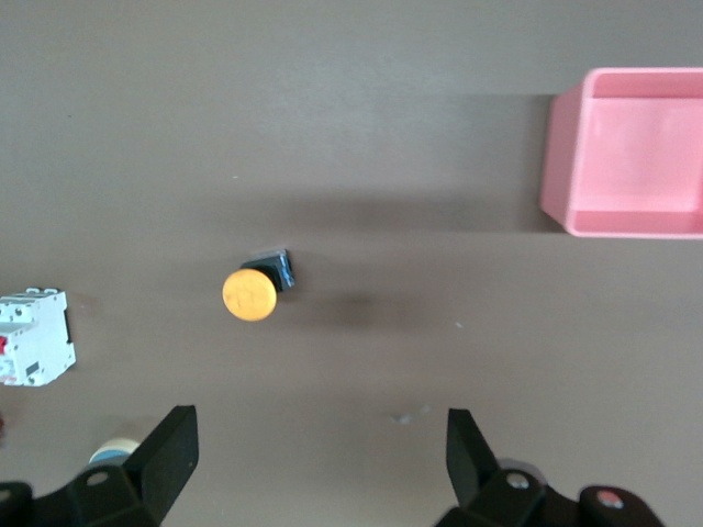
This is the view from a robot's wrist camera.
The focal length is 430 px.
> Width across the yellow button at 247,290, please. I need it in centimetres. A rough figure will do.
4 centimetres.
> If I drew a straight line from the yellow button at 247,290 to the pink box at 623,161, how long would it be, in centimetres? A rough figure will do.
32 centimetres.
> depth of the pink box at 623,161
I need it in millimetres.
347 millimetres.
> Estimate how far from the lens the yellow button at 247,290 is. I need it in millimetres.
304 millimetres.
